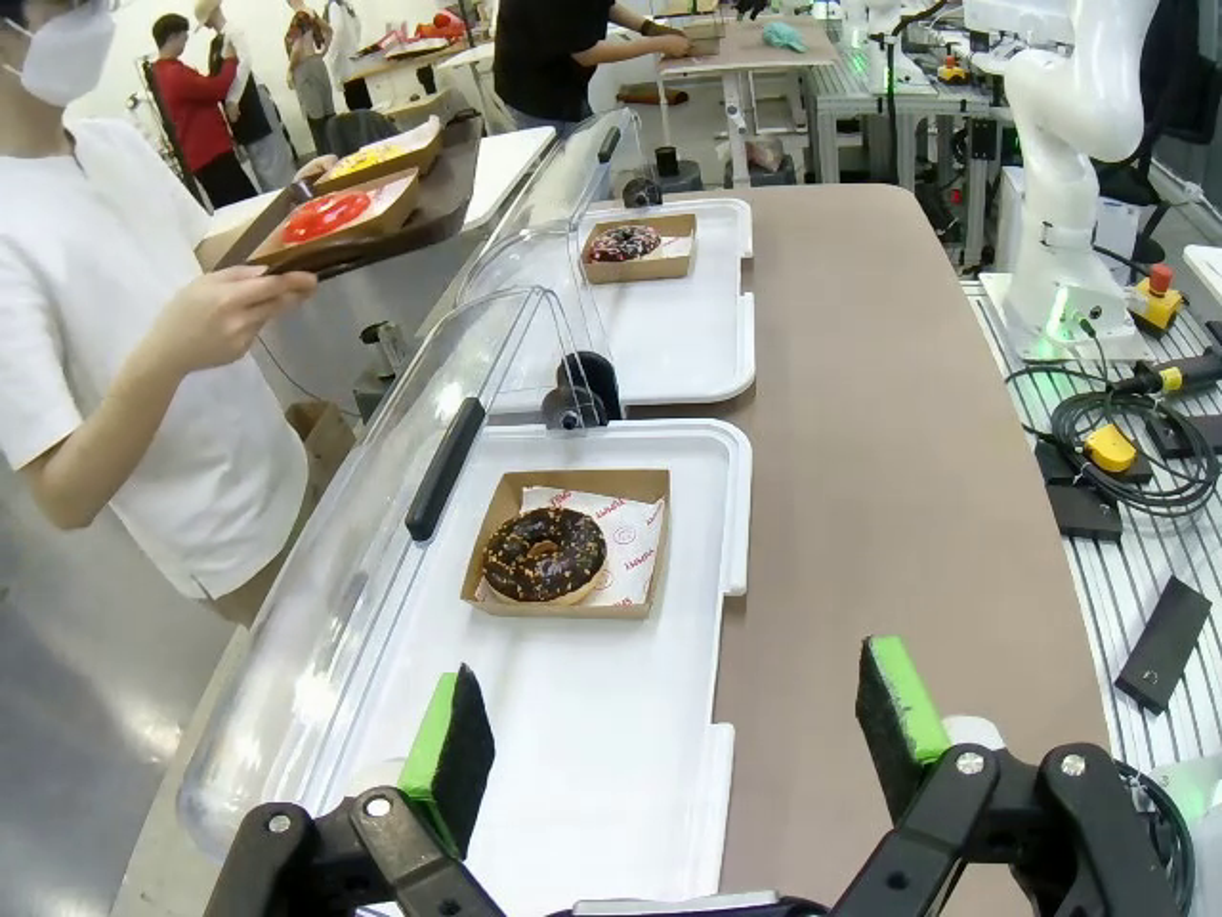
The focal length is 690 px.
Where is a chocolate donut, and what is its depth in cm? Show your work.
Location: (545, 554)
Endpoints: (483, 554), (604, 558)
Span in pixels = √((604 - 483)² + (558 - 554)²) = 121 px
Physical span ≈ 9.1 cm
Distance = focal length × physical span / span in pixels = 690 × 9.1 / 121 = 51.9 cm
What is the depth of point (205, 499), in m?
0.651
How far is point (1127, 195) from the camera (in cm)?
170.3
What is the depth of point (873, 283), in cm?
75.6
